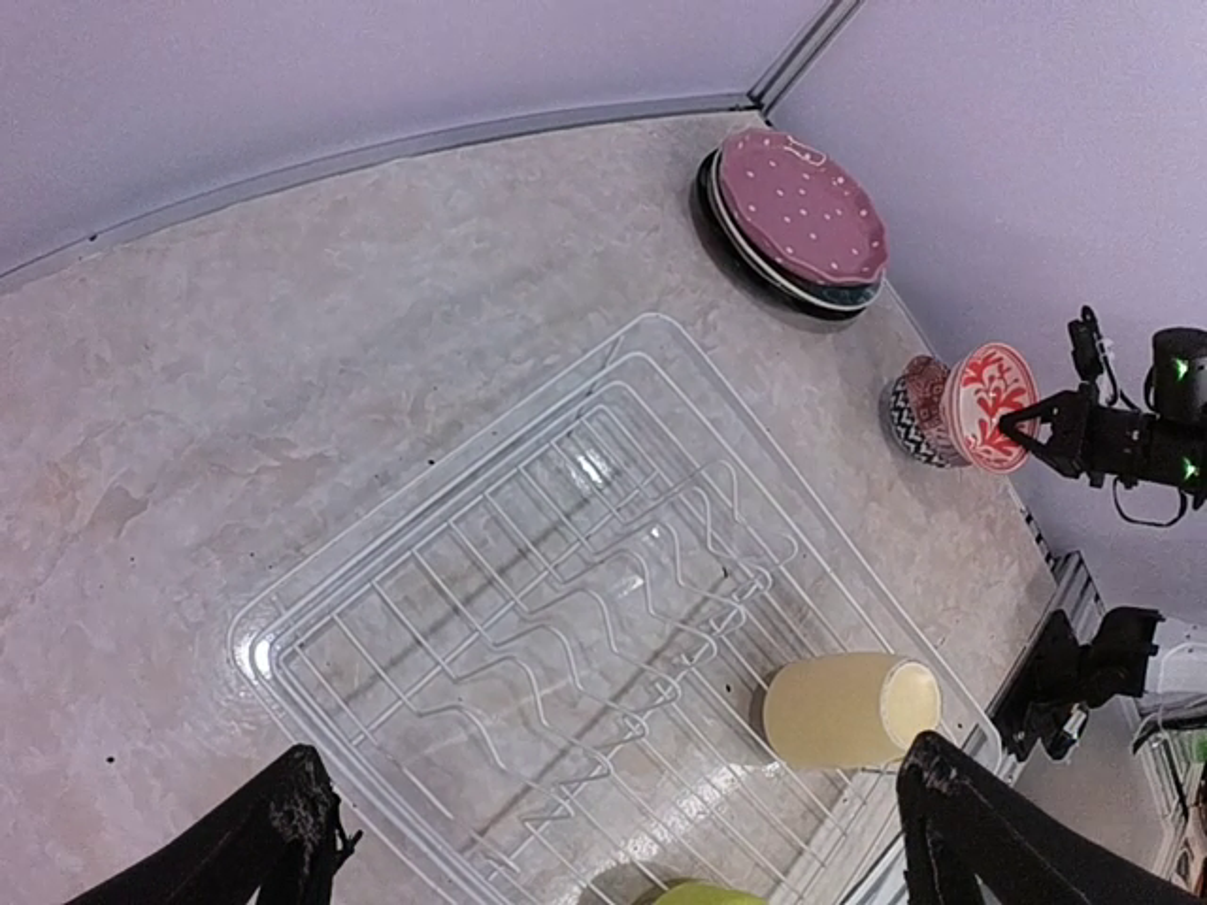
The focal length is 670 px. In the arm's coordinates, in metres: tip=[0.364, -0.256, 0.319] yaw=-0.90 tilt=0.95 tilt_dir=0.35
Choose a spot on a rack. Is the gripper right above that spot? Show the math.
Rack: pixel (525, 660)
Spot straight below the gripper: (399, 743)
Gap right in the picture ~ 0.076 m
Gap up in the picture ~ 0.056 m
Picture right, in the arm's axes = (cos(yaw), sin(yaw)) = (cos(-0.90), sin(-0.90)) = (0.622, -0.783)
Picture up, in the arm's axes = (-sin(yaw), cos(yaw)) = (0.783, 0.622)
Move = gap right * picture right + gap up * picture up = 0.076 * (0.622, -0.783) + 0.056 * (0.783, 0.622) = (0.091, -0.025) m
Target = tip + move = (0.364, -0.256) + (0.091, -0.025) = (0.455, -0.281) m
Length of the move = sqrt(0.091**2 + (-0.025)**2) = 0.094 m
Lined up (within 0.02 m)? 0.094 >= 0.02, so no
